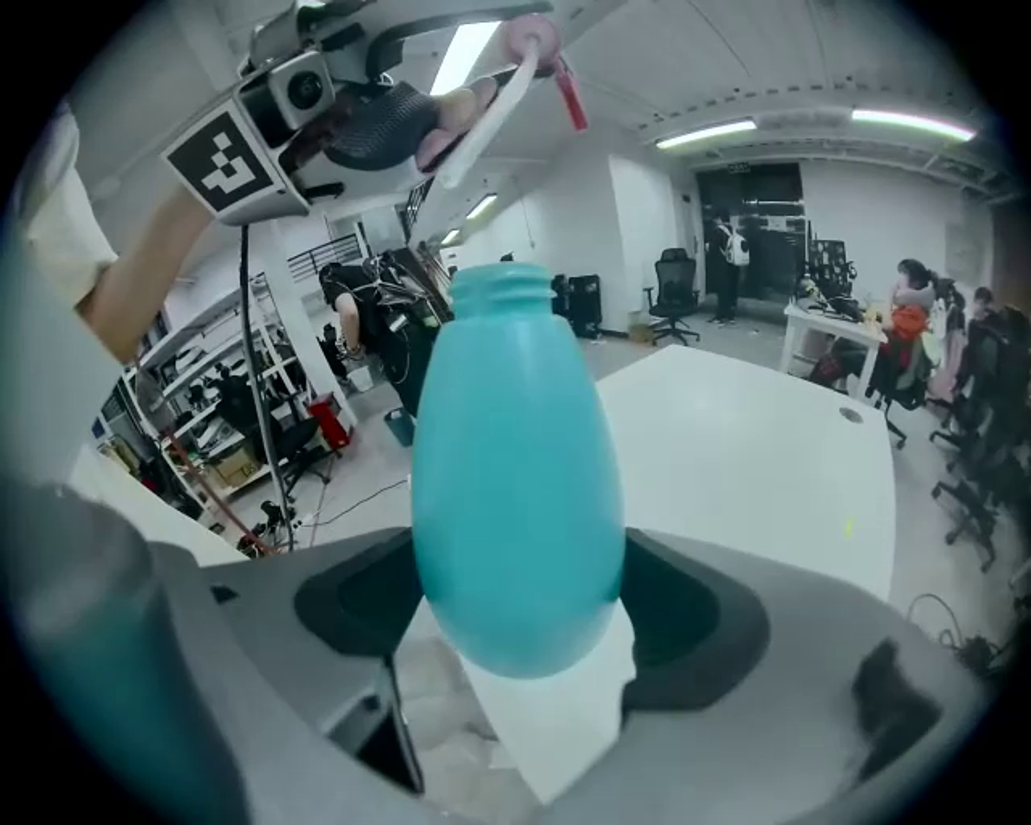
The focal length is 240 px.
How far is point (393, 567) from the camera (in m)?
0.06
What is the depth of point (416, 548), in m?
0.07
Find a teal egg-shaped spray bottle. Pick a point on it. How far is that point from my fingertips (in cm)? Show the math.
Where the fingertips would meet: pixel (506, 527), depth ≈ 10.7 cm
Teal egg-shaped spray bottle: pixel (517, 500), depth ≈ 5.8 cm
Forward = object depth - fingertip depth = 5.8 - 10.7 = -4.9 cm
Right of the fingertips ≈ 0.6 cm
Down from the fingertips ≈ -3.2 cm
Straight-line distance = √(forward² + right² + down²) = √((-4.9)² + 0.6² + (-3.2)²) = 5.9 cm
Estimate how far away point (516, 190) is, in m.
3.42
